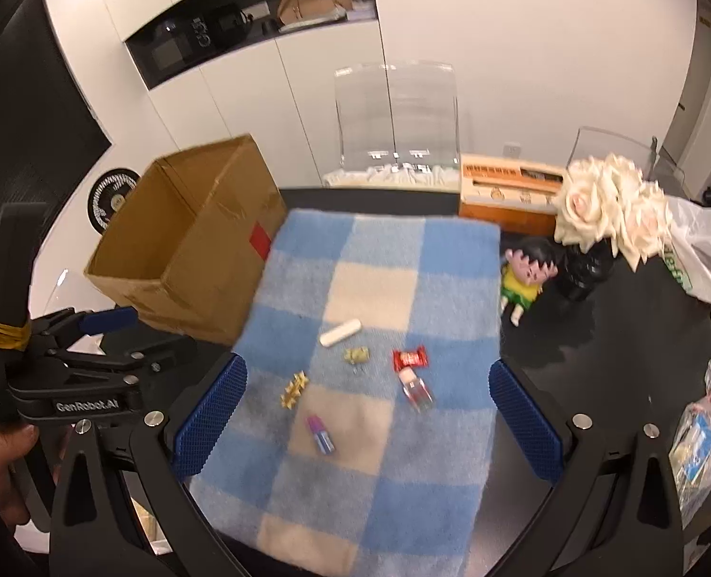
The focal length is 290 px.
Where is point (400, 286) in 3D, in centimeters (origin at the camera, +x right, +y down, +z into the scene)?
(6.8, -0.3, 44.7)

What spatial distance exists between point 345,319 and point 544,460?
380mm

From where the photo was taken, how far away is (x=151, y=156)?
48.73 inches

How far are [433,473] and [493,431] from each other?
95mm

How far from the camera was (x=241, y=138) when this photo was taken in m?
0.422

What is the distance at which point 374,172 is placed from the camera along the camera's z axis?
40.99 inches

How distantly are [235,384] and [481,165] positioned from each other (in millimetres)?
557

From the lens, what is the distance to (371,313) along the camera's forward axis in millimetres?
432

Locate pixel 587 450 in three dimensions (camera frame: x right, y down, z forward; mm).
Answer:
(62, 45, 51)

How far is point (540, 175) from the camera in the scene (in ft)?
1.501

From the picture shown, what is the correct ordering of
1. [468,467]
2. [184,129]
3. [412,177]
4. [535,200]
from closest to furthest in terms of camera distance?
[468,467] → [535,200] → [412,177] → [184,129]

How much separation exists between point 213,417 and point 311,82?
4.334ft

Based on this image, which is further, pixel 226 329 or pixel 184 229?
pixel 184 229

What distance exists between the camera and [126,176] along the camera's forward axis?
0.681 meters

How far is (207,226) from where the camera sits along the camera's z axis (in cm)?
33.9

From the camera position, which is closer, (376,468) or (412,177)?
(376,468)

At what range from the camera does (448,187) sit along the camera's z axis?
941 millimetres

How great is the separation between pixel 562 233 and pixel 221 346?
0.558 meters

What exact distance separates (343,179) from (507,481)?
1056mm

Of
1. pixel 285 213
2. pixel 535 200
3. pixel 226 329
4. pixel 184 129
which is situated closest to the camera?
pixel 226 329

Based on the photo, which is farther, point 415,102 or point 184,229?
point 415,102

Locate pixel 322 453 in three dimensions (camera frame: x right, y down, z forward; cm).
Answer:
(-4.6, 22.1, 34.6)

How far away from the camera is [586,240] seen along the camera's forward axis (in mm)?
266
